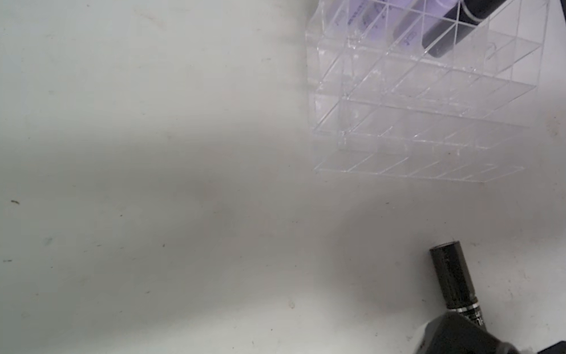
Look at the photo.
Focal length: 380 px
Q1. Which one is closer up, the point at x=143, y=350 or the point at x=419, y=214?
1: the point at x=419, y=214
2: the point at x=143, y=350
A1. 2: the point at x=143, y=350

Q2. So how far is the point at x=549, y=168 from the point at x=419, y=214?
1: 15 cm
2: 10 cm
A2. 1: 15 cm

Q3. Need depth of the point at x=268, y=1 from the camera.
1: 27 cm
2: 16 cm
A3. 1: 27 cm

